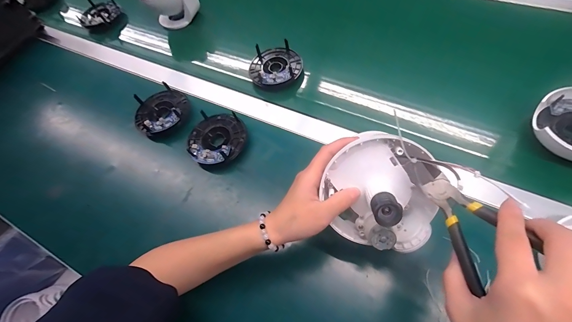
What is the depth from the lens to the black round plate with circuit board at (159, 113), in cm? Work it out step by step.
Edge pixels: (135, 111), (190, 111)
Real size parallel to the image plane ≈ 10.3 cm
Size in pixels = 190 - 135 = 55 px
Focal length ≈ 270 px
Distance from the camera = focal length × real size / size in pixels = 270 × 10.3 / 55 = 50.6 cm
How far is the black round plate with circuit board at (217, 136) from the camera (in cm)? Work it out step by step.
Edge pixels: (187, 139), (247, 139)
Real size parallel to the image plane ≈ 10.2 cm
Size in pixels = 247 - 187 = 60 px
Distance from the camera = focal length × real size / size in pixels = 270 × 10.2 / 60 = 45.9 cm
